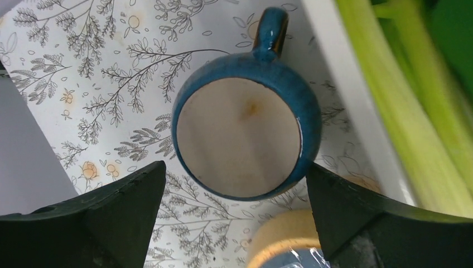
Input: Which is safer from a crop that removes the top part of the photo, the leek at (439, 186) or the blue mug? Format: JSON
Output: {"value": "the leek"}
Input: From the camera's view, to catch the leek before it topples sideways into the blue mug, put the support on its left or right side? Format: JSON
Output: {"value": "left"}
Input: If sunlight bounced off a mirror at the blue handle and landed on the leek, which way in the frame would the reflected light travel, left or right? Format: JSON
Output: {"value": "right"}
